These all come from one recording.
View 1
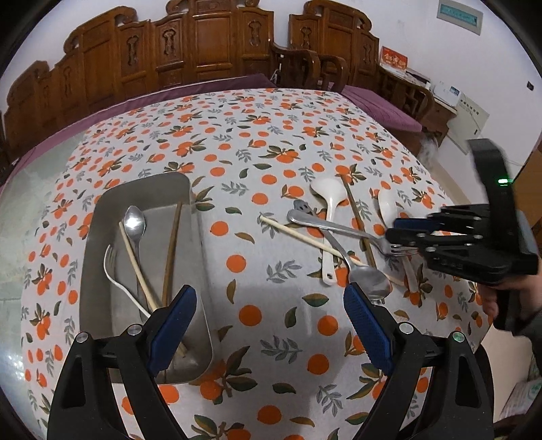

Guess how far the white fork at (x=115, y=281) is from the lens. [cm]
17 centimetres or so.
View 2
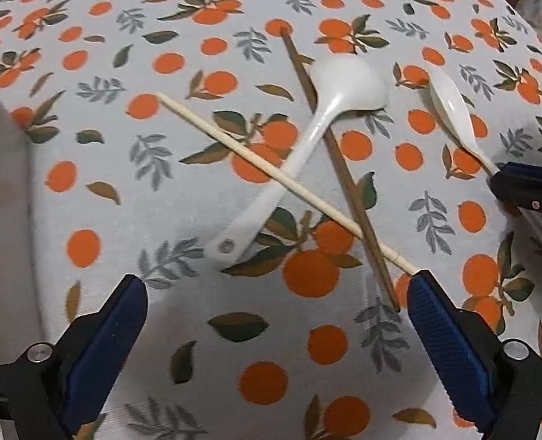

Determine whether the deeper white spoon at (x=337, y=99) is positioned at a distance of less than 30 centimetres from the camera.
yes
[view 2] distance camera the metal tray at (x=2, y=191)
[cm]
It's 15 centimetres away.
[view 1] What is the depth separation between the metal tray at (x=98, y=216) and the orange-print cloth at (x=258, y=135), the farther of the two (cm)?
The orange-print cloth at (x=258, y=135) is farther by 18 centimetres.
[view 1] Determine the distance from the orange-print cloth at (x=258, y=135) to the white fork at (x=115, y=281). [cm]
Best guess: 33 centimetres.
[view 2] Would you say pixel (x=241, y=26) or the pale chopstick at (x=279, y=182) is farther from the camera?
Looks like pixel (x=241, y=26).
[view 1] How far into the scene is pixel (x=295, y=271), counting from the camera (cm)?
Its depth is about 22 centimetres.
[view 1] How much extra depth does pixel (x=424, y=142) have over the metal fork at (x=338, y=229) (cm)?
Roughly 96 centimetres.
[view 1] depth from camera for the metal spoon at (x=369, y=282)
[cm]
I'd say 20 centimetres.
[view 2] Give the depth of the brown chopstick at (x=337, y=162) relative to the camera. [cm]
Somewhere near 20 centimetres.
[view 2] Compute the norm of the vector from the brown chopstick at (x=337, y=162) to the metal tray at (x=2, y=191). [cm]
Approximately 19 centimetres.
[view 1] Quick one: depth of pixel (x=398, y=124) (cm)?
Roughly 81 centimetres from the viewpoint.
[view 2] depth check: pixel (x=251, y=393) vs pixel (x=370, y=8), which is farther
It would be pixel (x=370, y=8).
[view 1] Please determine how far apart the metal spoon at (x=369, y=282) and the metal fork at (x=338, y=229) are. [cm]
Close to 8 centimetres.
